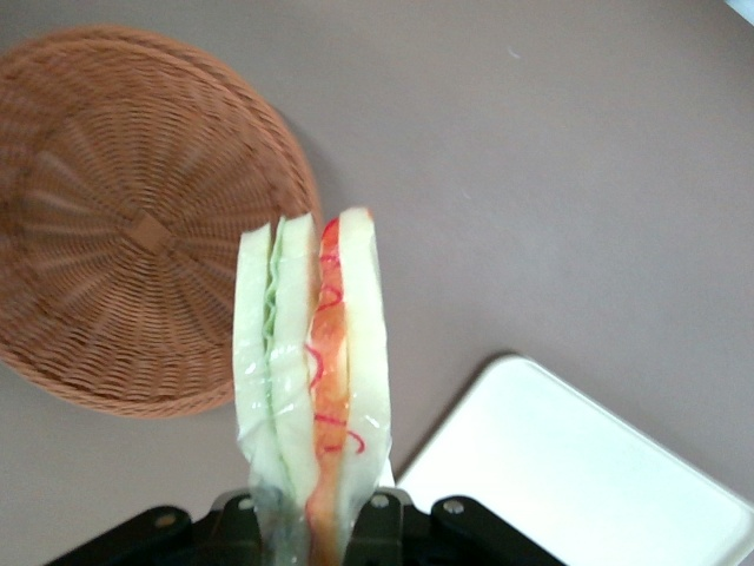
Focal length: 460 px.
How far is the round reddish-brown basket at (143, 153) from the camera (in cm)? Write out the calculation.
Real size: about 28.9 cm
Edge pixels: (159, 35), (159, 416)
Apparent size = 416 - 35 = 381 px
Distance = focal length * real size / apparent size = 460 * 28.9 / 381 = 34.9 cm
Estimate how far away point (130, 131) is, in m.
0.363
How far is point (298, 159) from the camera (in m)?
0.331
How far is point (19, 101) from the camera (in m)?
0.332
